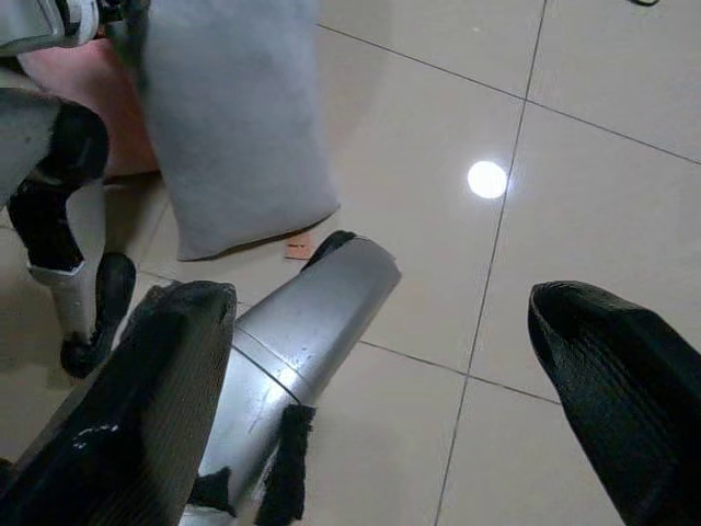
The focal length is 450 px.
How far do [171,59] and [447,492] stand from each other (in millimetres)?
705

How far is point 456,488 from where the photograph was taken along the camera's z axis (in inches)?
27.46

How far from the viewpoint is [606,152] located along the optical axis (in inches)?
34.99

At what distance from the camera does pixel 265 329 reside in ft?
0.758

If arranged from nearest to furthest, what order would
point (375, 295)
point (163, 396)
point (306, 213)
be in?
point (163, 396), point (375, 295), point (306, 213)

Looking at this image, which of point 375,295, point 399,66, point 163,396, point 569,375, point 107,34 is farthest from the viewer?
point 399,66

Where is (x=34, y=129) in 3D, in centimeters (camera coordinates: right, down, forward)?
(-26.3, -10.8, 37.6)

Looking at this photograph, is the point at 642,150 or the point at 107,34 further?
the point at 642,150

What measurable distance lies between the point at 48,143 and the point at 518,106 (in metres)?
0.801

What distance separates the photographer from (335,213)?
0.770 meters

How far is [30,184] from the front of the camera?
448mm

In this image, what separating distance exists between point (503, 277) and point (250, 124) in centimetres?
50.9

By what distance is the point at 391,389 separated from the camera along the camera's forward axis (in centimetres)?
71.7

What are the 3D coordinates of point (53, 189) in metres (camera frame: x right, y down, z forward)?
(-0.301, -0.071, 0.456)

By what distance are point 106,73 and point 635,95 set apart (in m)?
0.986

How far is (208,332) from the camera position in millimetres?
83

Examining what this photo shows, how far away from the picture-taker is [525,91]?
2.938 feet

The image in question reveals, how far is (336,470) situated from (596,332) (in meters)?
0.677

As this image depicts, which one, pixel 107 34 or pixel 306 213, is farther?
pixel 306 213

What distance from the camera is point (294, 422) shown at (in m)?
0.204

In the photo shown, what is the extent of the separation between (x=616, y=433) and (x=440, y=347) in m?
0.691

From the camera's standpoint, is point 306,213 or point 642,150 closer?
point 306,213

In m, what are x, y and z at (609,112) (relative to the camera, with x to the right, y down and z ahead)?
(0.538, -0.300, 0.913)
